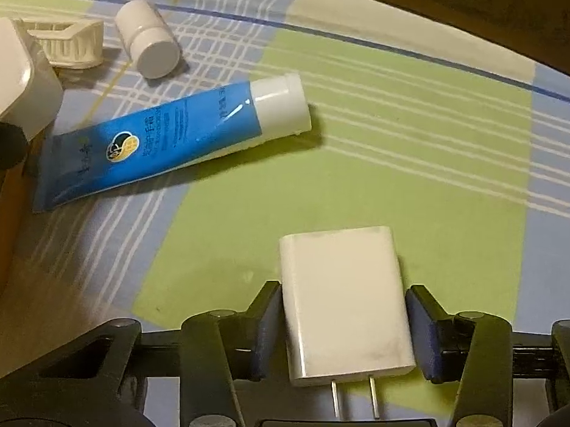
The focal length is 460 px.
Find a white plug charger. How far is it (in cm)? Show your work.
Location: (346, 306)
Edges: (287, 330), (407, 319)
Size in the image = sqrt((407 - 287)**2 + (330 - 319)**2) = 121 px
Physical size ~ 3.2 cm
Depth = focal length * physical size / size in the image = 460 * 3.2 / 121 = 12.2 cm
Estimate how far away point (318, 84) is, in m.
0.20
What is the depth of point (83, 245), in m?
0.16
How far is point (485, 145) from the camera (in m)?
0.19
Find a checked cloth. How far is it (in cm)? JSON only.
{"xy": [468, 143], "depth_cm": 19.3}
